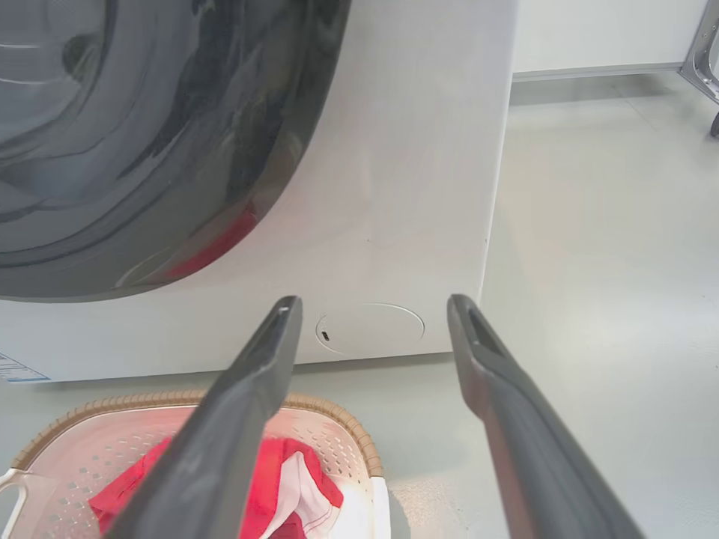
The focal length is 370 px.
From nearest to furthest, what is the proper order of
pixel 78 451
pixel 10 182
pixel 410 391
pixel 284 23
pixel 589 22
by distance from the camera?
pixel 284 23
pixel 10 182
pixel 78 451
pixel 410 391
pixel 589 22

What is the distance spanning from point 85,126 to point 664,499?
22.76 inches

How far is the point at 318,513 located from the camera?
352 mm

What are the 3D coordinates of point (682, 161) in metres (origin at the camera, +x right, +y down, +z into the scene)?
(0.634, -0.215, 0.677)

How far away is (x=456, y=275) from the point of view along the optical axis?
315mm

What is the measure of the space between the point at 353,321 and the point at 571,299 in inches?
13.73

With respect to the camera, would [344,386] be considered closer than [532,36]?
Yes

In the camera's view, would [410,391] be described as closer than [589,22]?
Yes

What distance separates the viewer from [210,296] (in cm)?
33.7

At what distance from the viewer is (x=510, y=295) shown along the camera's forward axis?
53.5 cm

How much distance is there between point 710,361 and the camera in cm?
41.0

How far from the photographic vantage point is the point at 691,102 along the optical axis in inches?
31.67

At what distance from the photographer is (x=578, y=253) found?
22.33 inches

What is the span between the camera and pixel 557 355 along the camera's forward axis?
456mm

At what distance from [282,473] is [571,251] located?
52.7cm

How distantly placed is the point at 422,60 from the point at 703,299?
1.799ft

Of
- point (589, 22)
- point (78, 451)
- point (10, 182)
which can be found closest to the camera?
point (10, 182)

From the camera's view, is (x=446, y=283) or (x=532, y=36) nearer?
(x=446, y=283)

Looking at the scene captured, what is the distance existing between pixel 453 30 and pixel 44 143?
0.25 m

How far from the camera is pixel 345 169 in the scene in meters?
0.24

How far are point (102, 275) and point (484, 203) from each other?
0.912 feet

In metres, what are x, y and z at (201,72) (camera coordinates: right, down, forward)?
(-0.078, -0.098, 0.195)

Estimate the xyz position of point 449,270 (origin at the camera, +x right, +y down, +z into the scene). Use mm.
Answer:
(77, 1, 310)
